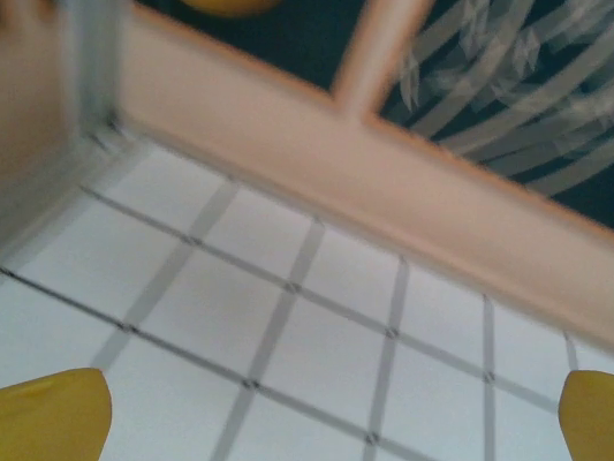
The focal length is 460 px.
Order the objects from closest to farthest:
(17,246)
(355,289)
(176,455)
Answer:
1. (176,455)
2. (17,246)
3. (355,289)

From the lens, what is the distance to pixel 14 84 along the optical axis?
395 millimetres

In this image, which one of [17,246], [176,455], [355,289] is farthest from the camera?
[355,289]

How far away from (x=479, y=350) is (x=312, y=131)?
272 millimetres

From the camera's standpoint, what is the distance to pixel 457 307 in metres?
0.463

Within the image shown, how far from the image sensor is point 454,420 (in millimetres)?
372

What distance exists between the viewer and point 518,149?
41.7 cm

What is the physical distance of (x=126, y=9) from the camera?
443 millimetres

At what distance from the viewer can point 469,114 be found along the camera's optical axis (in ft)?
1.347

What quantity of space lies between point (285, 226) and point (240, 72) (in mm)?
159

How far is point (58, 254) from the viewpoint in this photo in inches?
14.31

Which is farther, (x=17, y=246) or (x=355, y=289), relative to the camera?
(x=355, y=289)

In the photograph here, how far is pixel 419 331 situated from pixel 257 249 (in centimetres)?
17.1

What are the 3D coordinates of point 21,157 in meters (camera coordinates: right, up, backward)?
(-0.265, 0.068, -0.431)

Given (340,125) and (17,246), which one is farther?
(340,125)

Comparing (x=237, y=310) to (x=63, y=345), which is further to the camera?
(x=237, y=310)

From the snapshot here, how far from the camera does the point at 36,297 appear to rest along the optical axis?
1.097 feet

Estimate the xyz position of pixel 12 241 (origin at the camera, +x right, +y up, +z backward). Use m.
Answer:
(-0.227, -0.008, -0.359)

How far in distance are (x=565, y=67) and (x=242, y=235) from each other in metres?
0.316

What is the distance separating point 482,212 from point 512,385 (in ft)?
0.563

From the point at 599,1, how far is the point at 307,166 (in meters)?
0.294

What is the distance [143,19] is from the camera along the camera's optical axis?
1.459 feet

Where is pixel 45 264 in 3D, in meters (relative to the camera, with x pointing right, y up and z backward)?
(-0.199, -0.026, -0.355)
